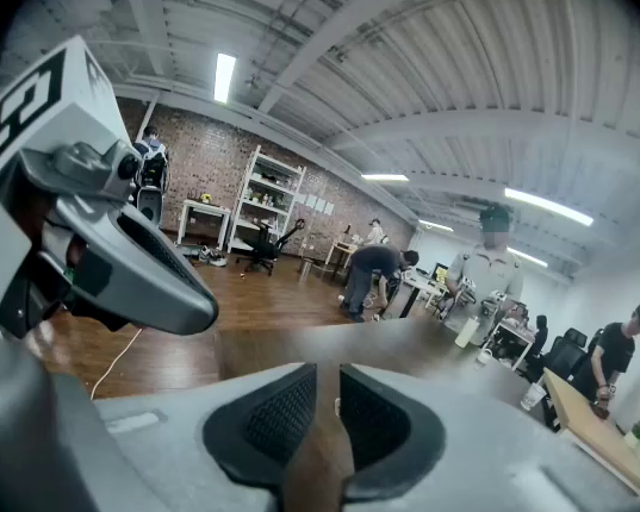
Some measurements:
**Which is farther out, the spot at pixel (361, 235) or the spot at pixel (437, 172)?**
The spot at pixel (361, 235).

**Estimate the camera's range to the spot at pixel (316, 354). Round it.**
0.4 m.

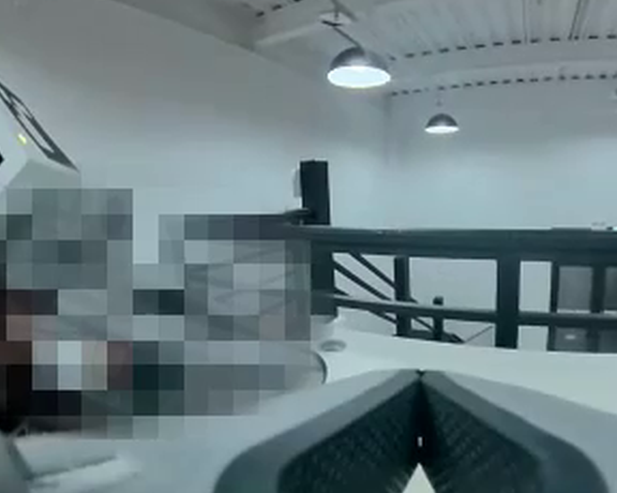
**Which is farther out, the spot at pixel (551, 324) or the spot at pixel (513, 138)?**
The spot at pixel (513, 138).

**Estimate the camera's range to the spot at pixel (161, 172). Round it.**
3.0 m.

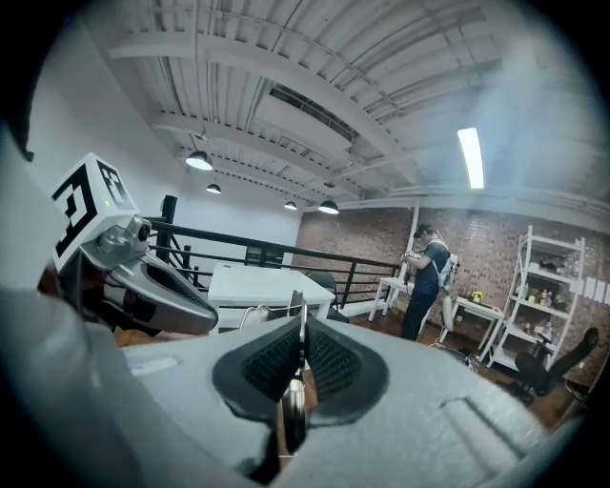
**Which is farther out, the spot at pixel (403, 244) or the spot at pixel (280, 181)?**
The spot at pixel (280, 181).

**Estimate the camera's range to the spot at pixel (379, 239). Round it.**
3.6 m.

